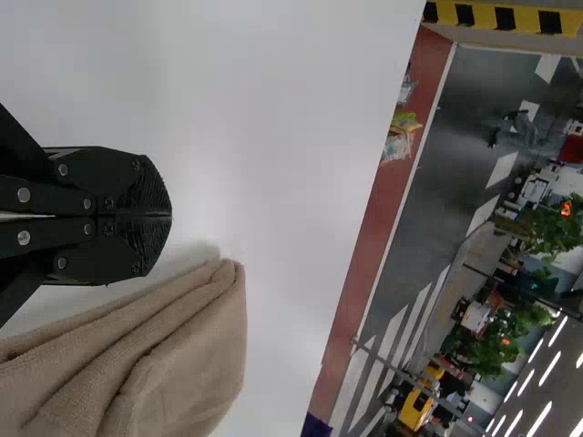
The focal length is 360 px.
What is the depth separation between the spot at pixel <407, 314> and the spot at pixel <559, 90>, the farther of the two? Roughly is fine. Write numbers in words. Two hundred seventy-eight centimetres
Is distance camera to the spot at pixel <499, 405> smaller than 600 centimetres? Nope
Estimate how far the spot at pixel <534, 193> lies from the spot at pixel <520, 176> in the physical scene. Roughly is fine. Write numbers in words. Sixty-eight centimetres
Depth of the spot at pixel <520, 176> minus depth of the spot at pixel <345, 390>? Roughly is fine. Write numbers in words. Four hundred ten centimetres
